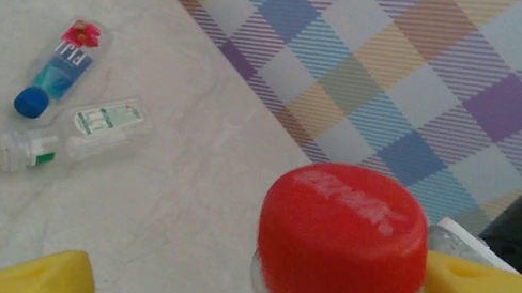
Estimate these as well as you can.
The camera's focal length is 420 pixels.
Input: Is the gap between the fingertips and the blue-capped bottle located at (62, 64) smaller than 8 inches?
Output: No
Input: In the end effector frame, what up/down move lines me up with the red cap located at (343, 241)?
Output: Up: 1.0 inches
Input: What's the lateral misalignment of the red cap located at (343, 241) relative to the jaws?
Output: Right: 0.6 inches
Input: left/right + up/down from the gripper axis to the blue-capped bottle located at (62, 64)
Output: Left: 8.1 inches, down: 3.5 inches
